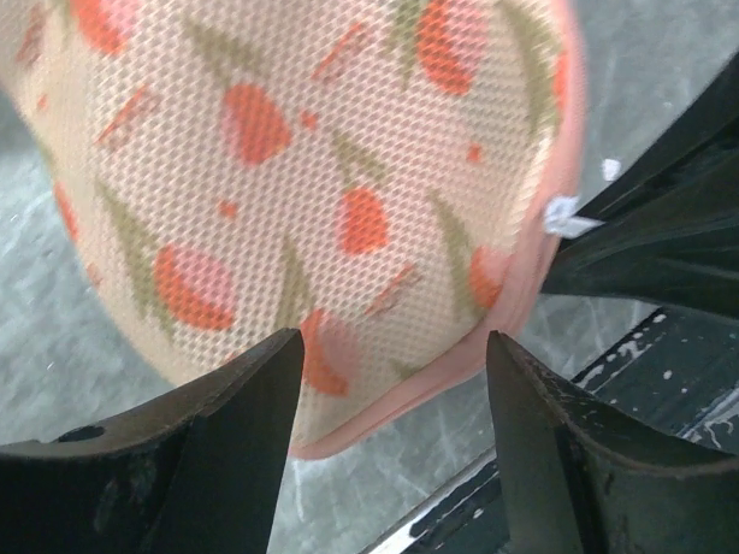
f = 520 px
Q1. The small white tag at (563, 224): nearer than 10 centimetres to the end effector's fingertips? Answer yes or no.
A1. yes

